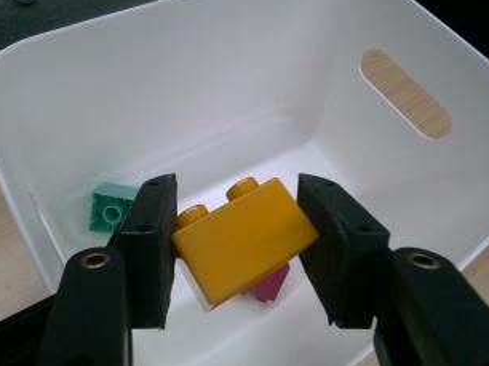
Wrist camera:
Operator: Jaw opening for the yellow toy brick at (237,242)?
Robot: 2.0 centimeters
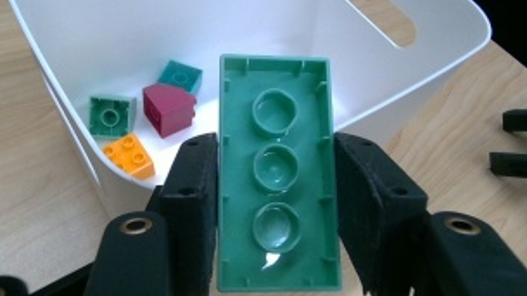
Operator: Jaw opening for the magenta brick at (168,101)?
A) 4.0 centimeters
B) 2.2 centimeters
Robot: A)
